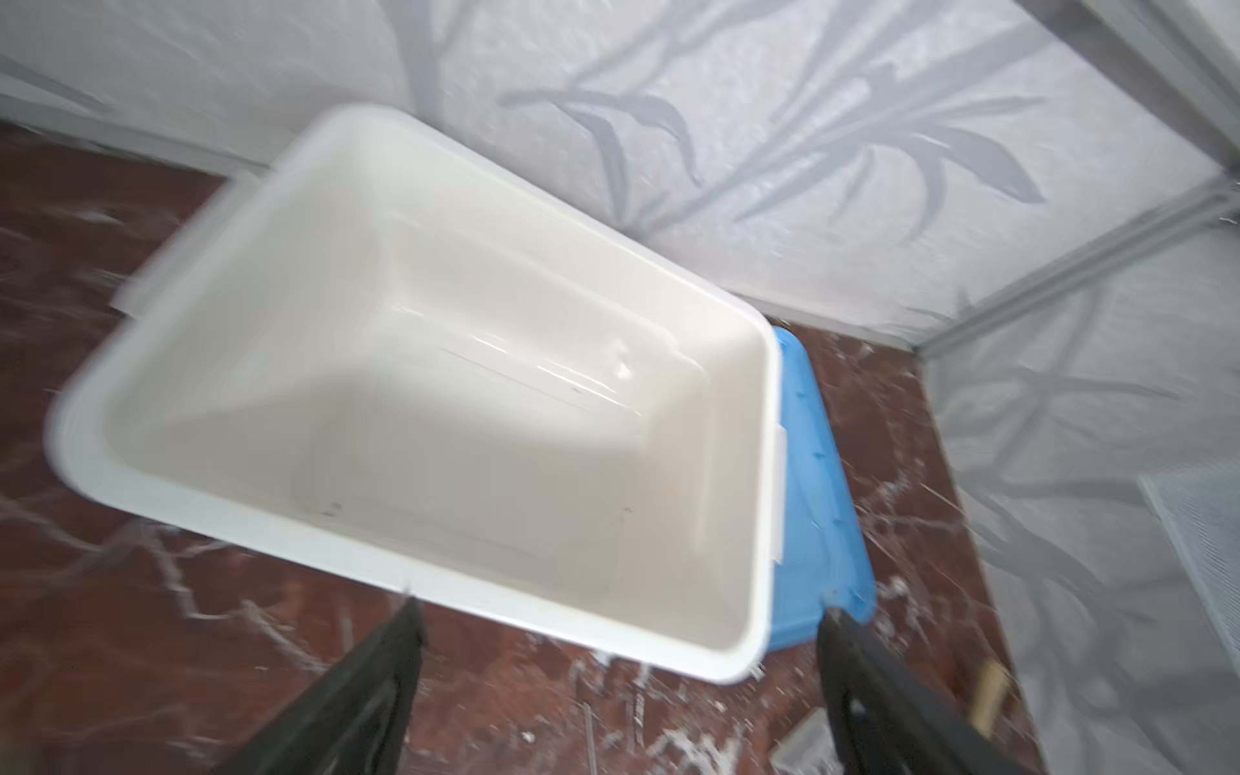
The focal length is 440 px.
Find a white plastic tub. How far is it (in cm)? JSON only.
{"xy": [423, 391], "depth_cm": 37.9}
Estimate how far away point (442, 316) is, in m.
0.41
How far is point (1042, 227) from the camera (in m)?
0.55
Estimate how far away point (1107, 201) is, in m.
0.51
